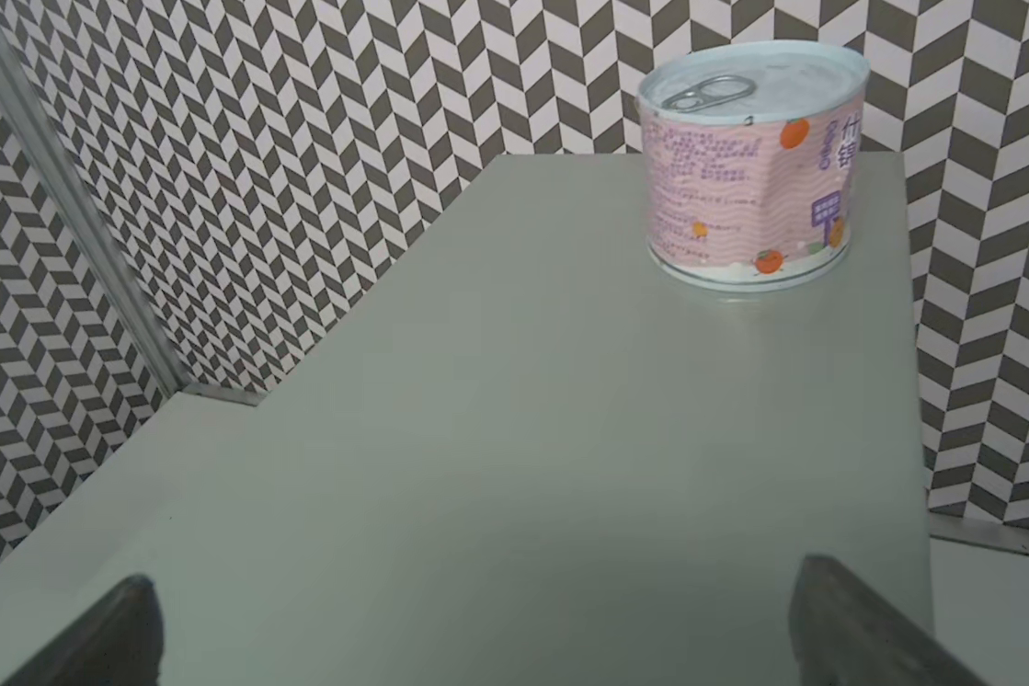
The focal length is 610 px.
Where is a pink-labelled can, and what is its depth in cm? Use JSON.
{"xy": [751, 110], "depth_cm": 19.4}
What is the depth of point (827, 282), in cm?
21.2
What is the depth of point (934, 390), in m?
0.460
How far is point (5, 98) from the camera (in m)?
0.738
